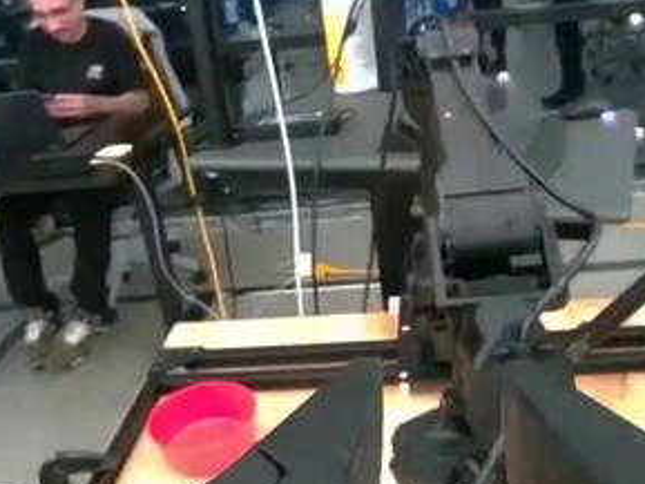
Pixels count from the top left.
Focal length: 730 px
**Which one is closer up, the spot at pixel [208, 362] or the spot at pixel [114, 342]?**
the spot at pixel [208, 362]

**need distance the spot at pixel [536, 228] to the spot at pixel [208, 362]
[feet] Don't use digits.**
two feet

**Looking at this photo, what's the depth of the spot at pixel [18, 440], in feet? Don't use digits.**
eight feet

**Which is more close to camera, the spot at pixel [30, 402] or the spot at pixel [536, 228]?**
the spot at pixel [536, 228]

**The spot at pixel [50, 14] is how far from the spot at pixel [10, 250], in feet? Don't use digits.**
three feet

**How far away from the viewer does the spot at pixel [10, 250] sit, in feet? Don't use digits.**
nine feet

**Where along the depth axis is the spot at pixel [50, 14], counting from the camera, in feet? Don't use digits.**
nine feet

